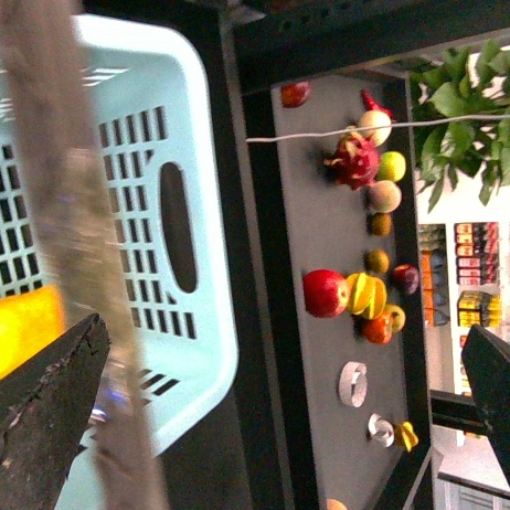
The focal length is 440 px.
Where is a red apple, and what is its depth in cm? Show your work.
Position in the image: (326, 288)
Opposite edges: (326, 269), (326, 317)
Size in the image = 317 − 269 = 48 px
Actual size ≈ 9.4 cm
Distance from the camera = focal length × actual size ÷ size in the image = 440 × 9.4 ÷ 48 = 86.2 cm
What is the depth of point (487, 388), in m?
0.092
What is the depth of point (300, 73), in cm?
59.6
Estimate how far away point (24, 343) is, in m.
0.375
